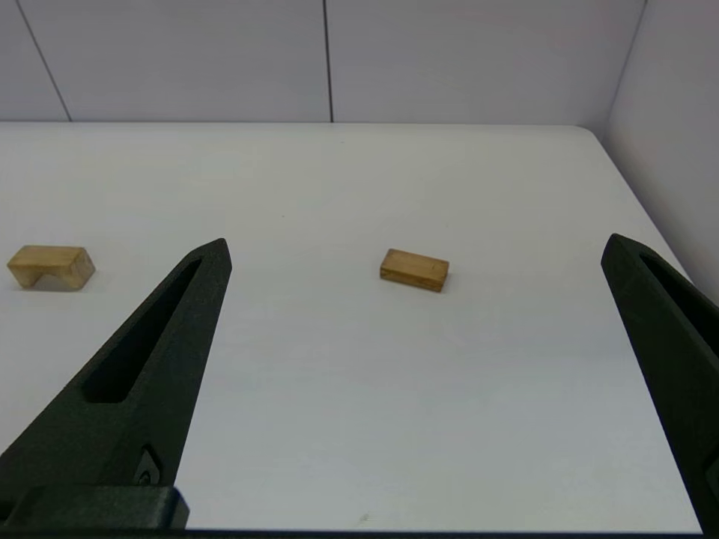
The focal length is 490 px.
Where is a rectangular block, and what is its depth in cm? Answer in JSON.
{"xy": [414, 270], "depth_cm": 42.9}
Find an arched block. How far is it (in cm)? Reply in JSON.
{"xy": [51, 266], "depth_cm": 42.2}
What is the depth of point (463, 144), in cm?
64.1
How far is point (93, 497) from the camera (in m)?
0.061
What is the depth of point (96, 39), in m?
0.632
